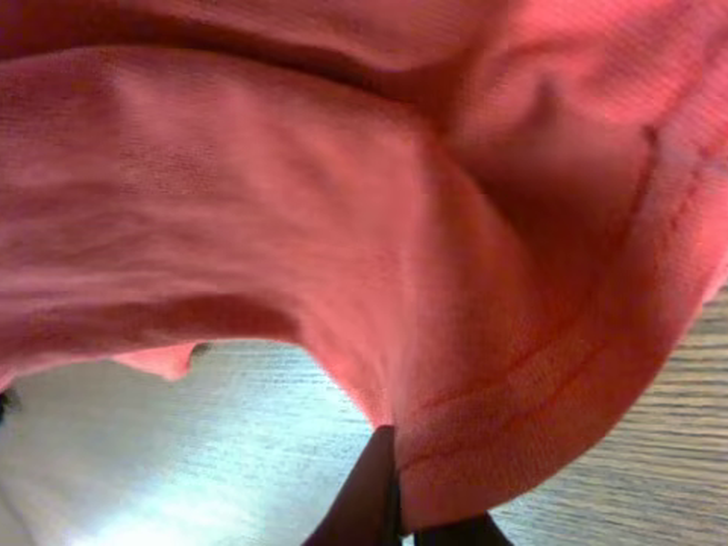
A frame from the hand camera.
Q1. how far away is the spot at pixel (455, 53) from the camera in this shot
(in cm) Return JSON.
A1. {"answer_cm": 7.9}

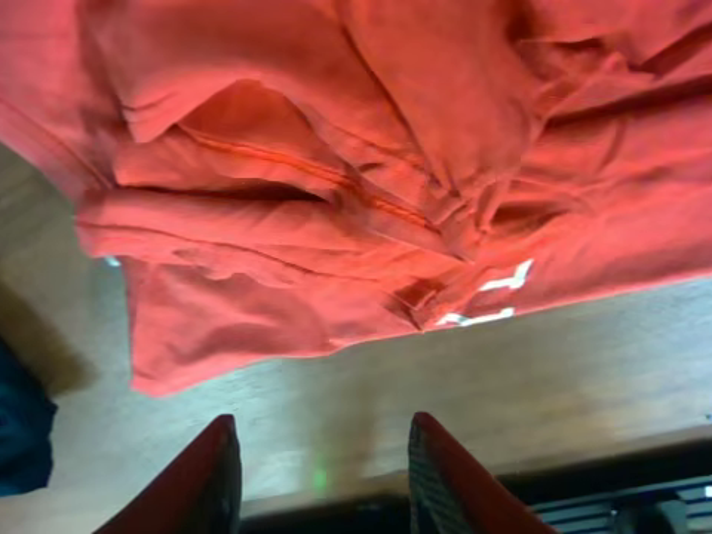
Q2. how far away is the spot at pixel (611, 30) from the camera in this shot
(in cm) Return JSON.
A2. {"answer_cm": 17.9}

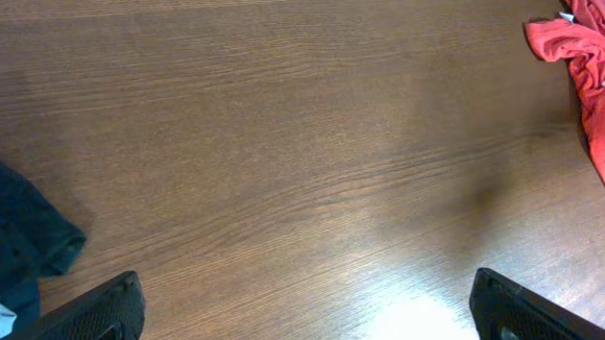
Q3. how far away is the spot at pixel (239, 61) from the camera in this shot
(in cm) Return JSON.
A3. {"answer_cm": 40.2}

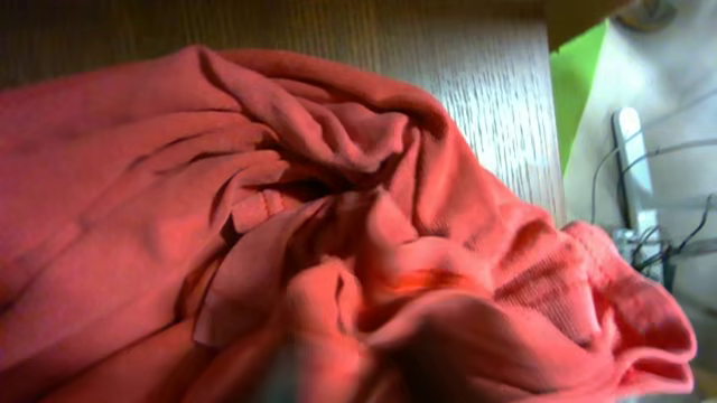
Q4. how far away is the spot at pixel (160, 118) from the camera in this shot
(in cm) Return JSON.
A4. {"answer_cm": 11.4}

